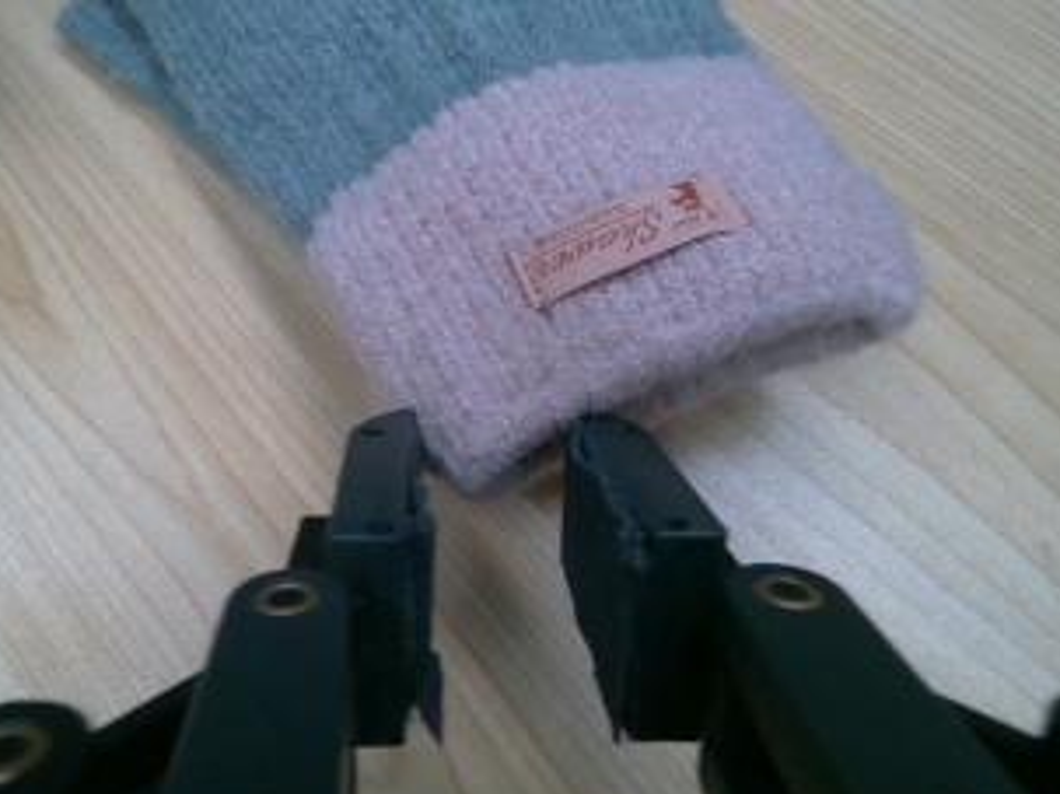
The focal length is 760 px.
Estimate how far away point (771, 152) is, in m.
0.115
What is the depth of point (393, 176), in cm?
12.6
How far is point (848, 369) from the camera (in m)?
0.139
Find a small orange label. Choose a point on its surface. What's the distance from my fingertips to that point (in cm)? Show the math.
Where the fingertips would meet: pixel (489, 463), depth ~ 11.2 cm
Small orange label: pixel (627, 243), depth ~ 10.9 cm
Forward = object depth - fingertip depth = 10.9 - 11.2 = -0.3 cm
Right of the fingertips ~ 2.0 cm
Down from the fingertips ~ -3.2 cm
Total distance = sqrt(forward**2 + right**2 + down**2) = sqrt((-0.3)**2 + 2.0**2 + (-3.2)**2) = 3.8 cm
